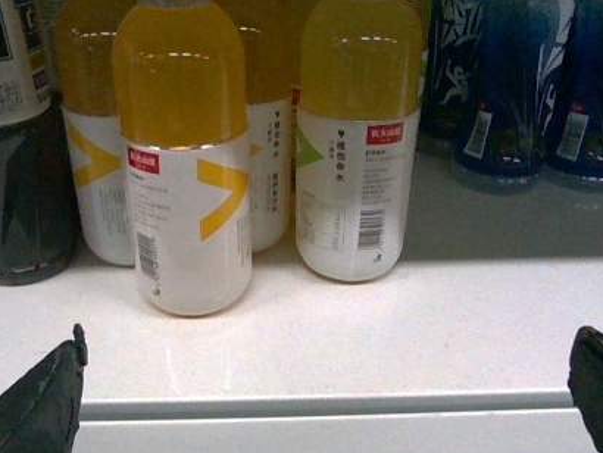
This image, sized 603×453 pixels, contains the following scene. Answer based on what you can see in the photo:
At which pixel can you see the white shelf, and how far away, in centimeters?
[477,319], 32.6 centimeters

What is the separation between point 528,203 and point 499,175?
31 mm

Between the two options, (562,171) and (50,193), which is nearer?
(50,193)

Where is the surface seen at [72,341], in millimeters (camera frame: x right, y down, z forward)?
(-39, 20, 97)

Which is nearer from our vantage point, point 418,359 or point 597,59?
point 418,359

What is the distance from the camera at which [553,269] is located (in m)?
0.37

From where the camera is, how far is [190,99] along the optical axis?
26.1 cm

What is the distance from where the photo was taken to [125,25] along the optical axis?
256 mm

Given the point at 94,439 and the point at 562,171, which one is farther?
the point at 562,171

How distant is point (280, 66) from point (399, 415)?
0.19 metres

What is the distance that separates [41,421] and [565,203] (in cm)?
43.6

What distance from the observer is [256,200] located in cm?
34.4

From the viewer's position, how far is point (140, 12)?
254mm

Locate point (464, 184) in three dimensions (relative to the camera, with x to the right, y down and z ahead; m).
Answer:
(0.128, -0.033, 0.474)

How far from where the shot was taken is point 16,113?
0.964ft

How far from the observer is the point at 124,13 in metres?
0.29

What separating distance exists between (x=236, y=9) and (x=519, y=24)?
0.746 feet

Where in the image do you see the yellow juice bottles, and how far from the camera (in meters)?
(183,134), 0.265 meters

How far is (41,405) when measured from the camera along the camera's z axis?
0.08 meters
